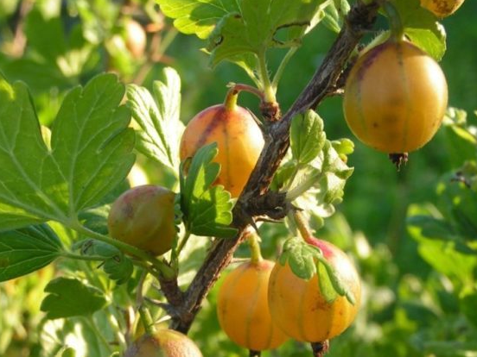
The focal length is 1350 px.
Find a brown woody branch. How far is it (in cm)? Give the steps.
Location: (268, 167)
Edges: (174, 328), (369, 4)
Apparent span = sqrt((369 - 174)^2 + (328 - 4)^2) = 378 px
Physical span: about 7.5 cm
Depth = focal length * physical span / apparent span = 1350 * 7.5 / 378 = 26.8 cm
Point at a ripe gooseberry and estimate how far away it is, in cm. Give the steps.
Location: (249, 304)
Edges: (251, 233), (252, 350)
Apparent span = sqrt((252 - 251)^2 + (350 - 233)^2) = 117 px
Physical span: about 2.4 cm
Depth = focal length * physical span / apparent span = 1350 * 2.4 / 117 = 27.7 cm
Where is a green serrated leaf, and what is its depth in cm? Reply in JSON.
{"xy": [1, 254], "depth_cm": 26.5}
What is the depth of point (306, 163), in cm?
25.9
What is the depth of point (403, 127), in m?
0.24
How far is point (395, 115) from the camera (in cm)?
24.2
